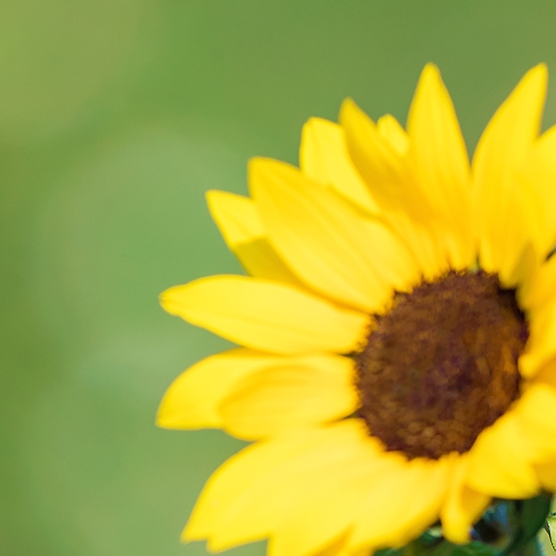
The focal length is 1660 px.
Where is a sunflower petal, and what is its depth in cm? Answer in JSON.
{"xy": [506, 175], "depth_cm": 27.7}
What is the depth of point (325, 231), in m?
0.293
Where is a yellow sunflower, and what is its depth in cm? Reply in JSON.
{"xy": [400, 336], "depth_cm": 29.2}
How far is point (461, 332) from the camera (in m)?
0.286
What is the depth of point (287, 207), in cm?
29.0
